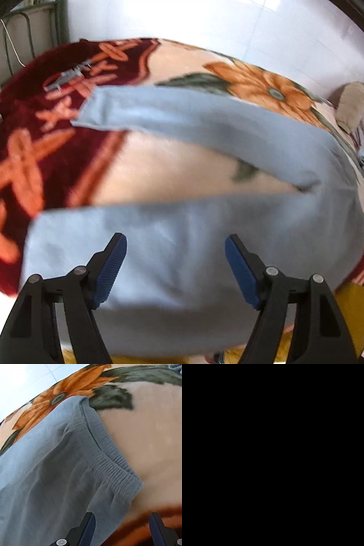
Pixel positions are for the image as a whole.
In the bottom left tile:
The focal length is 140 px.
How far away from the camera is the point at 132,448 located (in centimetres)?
17.3

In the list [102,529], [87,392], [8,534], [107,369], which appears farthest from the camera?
[107,369]

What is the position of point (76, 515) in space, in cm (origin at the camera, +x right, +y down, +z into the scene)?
(-1.6, 6.1, 13.4)

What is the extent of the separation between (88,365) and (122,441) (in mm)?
583

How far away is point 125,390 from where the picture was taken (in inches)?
10.84

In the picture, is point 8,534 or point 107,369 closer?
point 8,534

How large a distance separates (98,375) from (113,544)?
0.55 m

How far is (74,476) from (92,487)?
0.03 m

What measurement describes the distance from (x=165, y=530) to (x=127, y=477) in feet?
0.22

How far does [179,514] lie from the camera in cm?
11.0

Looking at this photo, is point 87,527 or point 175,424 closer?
point 87,527

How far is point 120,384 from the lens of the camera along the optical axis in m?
0.33

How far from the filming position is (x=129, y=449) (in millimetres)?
175

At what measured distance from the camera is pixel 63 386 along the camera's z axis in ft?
1.85

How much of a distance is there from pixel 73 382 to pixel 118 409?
1.358 feet

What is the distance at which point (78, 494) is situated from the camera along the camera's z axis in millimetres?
147

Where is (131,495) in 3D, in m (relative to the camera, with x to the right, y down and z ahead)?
(0.037, 0.037, 0.121)

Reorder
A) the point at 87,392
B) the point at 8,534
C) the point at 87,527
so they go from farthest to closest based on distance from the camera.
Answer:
the point at 87,392 → the point at 8,534 → the point at 87,527

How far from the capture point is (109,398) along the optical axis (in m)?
0.28

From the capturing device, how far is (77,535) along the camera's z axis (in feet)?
0.25

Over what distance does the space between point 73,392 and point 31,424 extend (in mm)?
195

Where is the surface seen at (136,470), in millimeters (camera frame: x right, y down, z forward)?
(52, 18, 154)

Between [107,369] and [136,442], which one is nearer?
[136,442]
